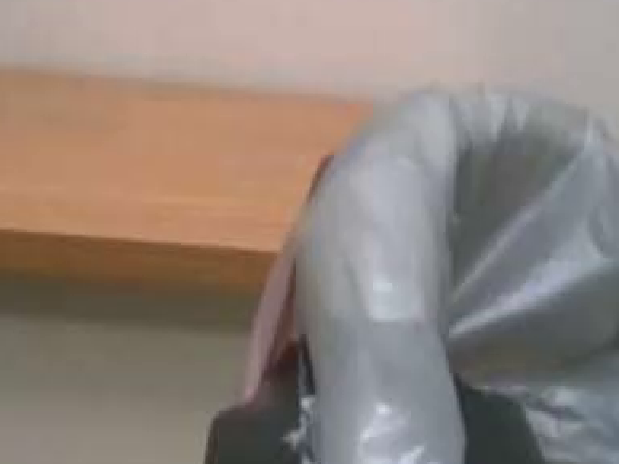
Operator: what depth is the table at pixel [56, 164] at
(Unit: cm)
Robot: 37.9 centimeters
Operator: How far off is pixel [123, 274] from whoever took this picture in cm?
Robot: 30.4 centimeters
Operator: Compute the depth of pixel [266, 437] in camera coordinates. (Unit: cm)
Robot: 12.4 centimeters
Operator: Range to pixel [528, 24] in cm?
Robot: 63.7 centimeters
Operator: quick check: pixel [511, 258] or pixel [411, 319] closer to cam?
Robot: pixel [411, 319]
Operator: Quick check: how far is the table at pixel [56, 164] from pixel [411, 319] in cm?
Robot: 29.2 centimeters
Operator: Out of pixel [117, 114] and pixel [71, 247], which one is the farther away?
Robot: pixel [117, 114]
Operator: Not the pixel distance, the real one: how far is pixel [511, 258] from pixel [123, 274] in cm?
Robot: 17.5 centimeters
